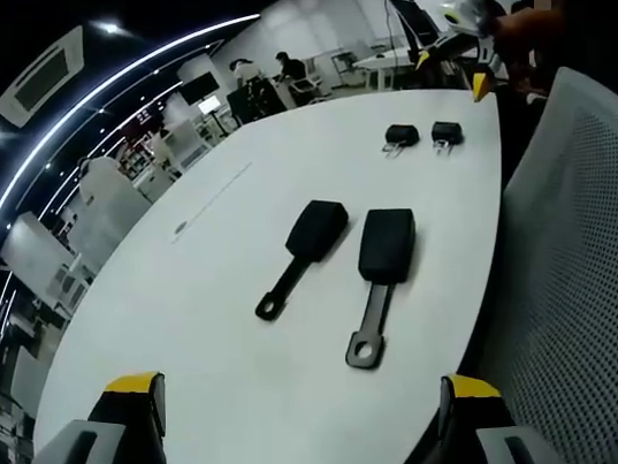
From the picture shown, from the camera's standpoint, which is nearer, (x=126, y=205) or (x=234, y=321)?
(x=234, y=321)

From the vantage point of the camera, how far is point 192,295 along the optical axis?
1.096 feet

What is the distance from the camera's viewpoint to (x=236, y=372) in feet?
0.69

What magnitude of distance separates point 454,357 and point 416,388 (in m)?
0.04

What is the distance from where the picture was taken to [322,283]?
0.25 m

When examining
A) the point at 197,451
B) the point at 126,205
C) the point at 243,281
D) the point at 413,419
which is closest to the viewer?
the point at 413,419

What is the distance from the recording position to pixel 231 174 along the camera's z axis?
2.101 feet

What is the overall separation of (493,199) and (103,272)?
120.0 centimetres

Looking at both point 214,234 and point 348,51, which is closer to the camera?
point 214,234

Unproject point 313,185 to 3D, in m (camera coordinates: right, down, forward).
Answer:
(0.008, -0.076, 0.398)

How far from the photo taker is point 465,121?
361mm

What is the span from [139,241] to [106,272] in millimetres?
250

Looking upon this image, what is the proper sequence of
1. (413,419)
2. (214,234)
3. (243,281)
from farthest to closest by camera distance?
(214,234) → (243,281) → (413,419)

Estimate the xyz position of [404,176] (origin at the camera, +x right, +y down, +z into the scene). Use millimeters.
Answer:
(133, -79, 318)

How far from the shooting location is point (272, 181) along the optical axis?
48.1cm

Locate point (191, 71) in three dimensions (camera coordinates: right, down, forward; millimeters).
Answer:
(-2821, -4091, 4593)

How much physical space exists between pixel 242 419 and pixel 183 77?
6.70m

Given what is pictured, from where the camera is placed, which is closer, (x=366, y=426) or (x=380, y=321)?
(x=366, y=426)

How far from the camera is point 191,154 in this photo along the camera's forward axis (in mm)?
2816

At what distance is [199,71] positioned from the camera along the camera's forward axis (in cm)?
466.2

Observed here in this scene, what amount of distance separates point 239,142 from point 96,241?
101.2 cm

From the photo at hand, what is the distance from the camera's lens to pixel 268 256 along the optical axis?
320 millimetres

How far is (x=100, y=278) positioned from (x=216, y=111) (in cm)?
385.1
